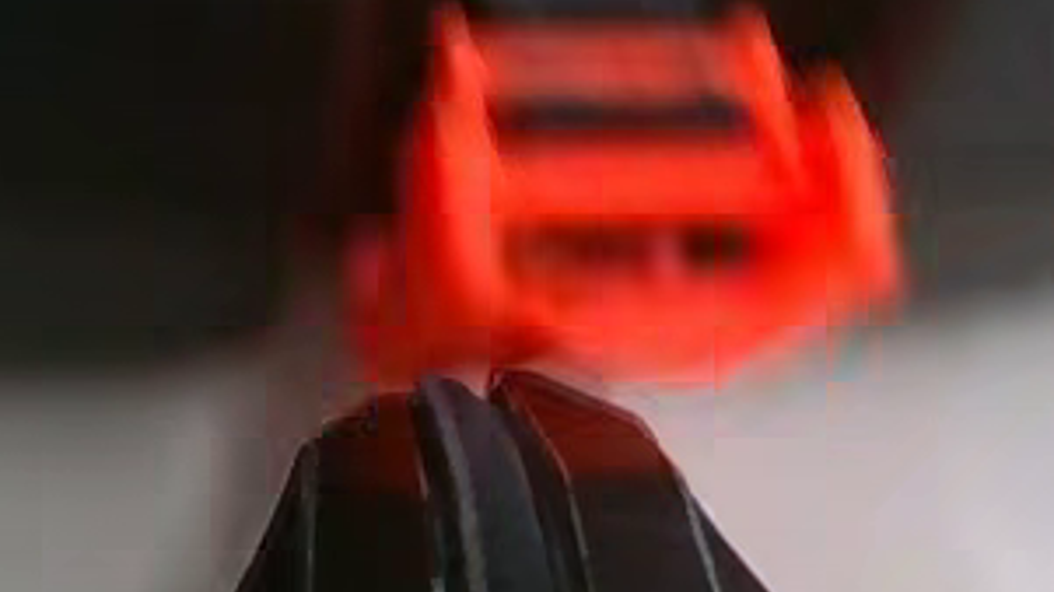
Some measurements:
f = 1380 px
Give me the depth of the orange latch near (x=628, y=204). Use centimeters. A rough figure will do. Looks like 8cm.
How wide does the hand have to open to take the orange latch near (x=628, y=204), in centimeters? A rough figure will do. About 3cm, judging by the image.
